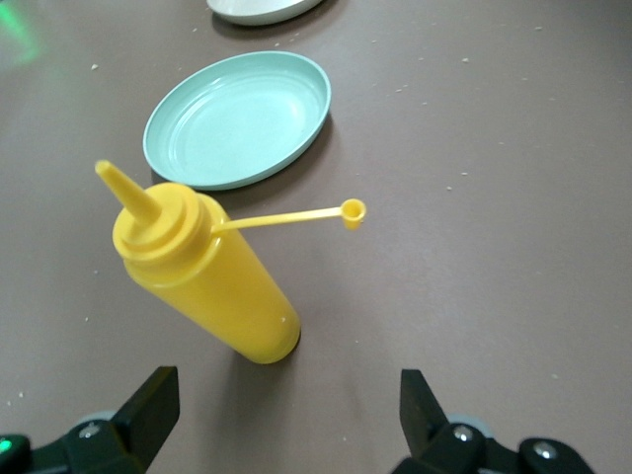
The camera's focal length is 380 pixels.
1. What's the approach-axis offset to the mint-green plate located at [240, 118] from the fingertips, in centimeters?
Approximately 26.5 cm.
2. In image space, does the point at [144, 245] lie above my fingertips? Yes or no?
Yes.
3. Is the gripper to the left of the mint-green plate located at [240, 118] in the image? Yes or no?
No.
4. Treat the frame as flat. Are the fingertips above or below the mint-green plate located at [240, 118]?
Below.
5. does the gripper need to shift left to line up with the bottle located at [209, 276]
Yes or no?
Yes.
